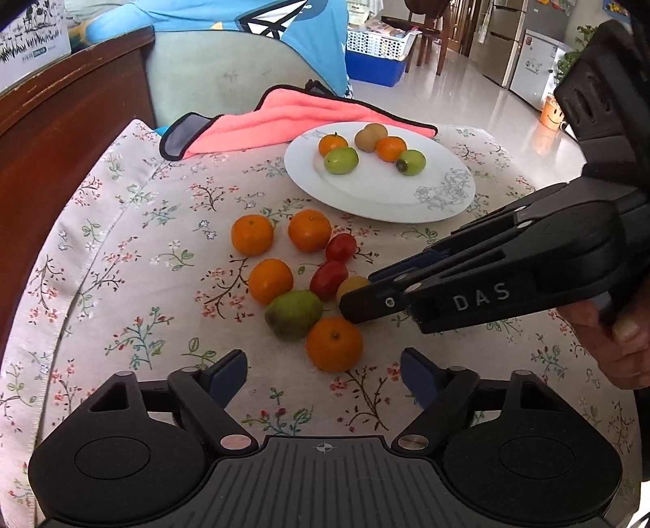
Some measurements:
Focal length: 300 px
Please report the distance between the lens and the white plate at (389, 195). 11 in
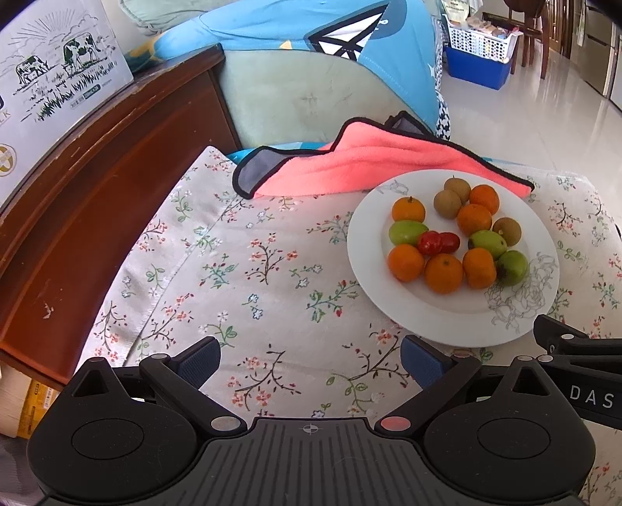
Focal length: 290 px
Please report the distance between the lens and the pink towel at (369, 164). 12 in
